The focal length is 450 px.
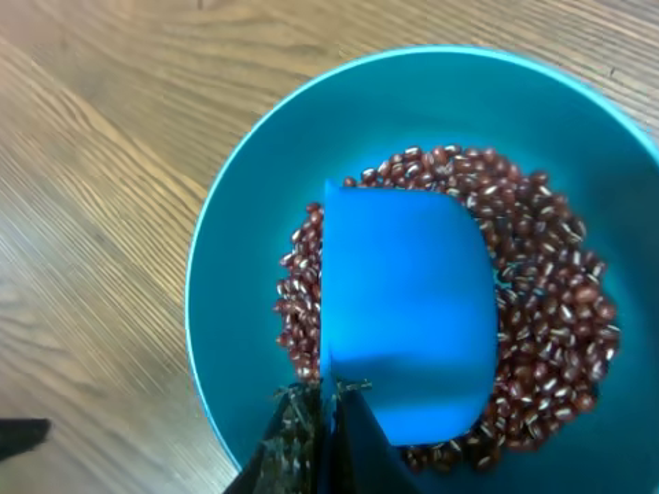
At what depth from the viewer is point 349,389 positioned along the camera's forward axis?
0.087 metres

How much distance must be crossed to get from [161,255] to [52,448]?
174 mm

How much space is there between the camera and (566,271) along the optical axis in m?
0.167

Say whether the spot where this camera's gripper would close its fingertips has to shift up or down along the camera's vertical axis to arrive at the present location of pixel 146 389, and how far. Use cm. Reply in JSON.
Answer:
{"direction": "down", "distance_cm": 6.3}

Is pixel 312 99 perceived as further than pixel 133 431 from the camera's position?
No

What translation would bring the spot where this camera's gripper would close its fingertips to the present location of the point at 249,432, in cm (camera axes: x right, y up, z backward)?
(-3.2, -3.6, -7.5)

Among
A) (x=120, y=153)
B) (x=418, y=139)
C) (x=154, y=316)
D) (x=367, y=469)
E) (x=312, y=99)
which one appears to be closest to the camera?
(x=367, y=469)

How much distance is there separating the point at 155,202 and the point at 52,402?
0.576 feet

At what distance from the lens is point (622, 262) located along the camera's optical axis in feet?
0.496

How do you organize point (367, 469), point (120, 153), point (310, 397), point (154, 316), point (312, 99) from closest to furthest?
point (367, 469), point (310, 397), point (312, 99), point (154, 316), point (120, 153)

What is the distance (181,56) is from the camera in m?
0.314

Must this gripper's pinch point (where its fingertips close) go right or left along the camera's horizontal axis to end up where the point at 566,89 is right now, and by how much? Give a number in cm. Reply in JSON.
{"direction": "right", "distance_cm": 6.7}

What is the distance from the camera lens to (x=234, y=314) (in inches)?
7.42

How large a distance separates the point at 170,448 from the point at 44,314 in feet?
0.499

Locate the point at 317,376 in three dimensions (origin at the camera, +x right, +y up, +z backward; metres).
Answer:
(-0.005, -0.058, -0.199)

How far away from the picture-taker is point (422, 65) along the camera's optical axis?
0.484ft

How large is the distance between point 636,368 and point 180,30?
1.090ft

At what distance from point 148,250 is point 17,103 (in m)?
0.198

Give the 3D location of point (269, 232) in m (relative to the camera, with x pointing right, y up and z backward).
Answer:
(-0.027, 0.006, -0.200)

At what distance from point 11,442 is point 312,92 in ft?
0.594

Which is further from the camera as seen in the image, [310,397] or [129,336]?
[129,336]

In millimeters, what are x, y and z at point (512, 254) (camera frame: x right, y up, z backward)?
(72, -3, -175)

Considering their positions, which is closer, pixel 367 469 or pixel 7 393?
pixel 367 469

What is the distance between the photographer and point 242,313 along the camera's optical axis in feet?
0.630

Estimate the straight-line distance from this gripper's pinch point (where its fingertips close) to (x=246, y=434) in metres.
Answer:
0.088

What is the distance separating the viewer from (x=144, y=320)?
31.0 centimetres

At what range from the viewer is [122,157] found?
32.9cm
